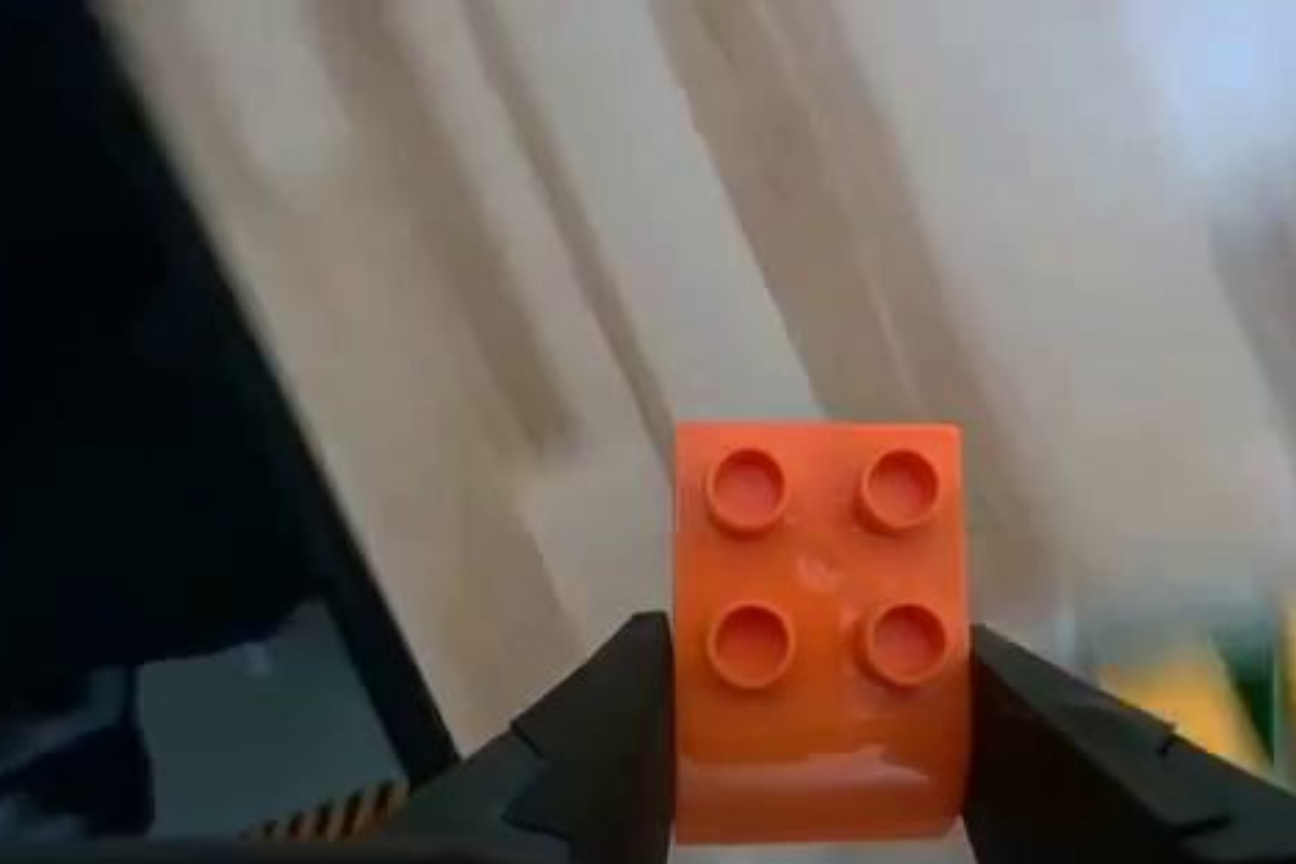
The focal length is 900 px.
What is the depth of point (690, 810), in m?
0.09
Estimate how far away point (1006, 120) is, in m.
0.20
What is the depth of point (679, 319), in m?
0.23
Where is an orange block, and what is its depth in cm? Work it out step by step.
Position in the image: (821, 510)
Edge pixels: (821, 425), (821, 840)
Apparent size = 840 - 425 = 415 px
True size ≈ 4.4 cm
Distance from the camera = focal length * true size / apparent size = 900 * 4.4 / 415 = 9.5 cm
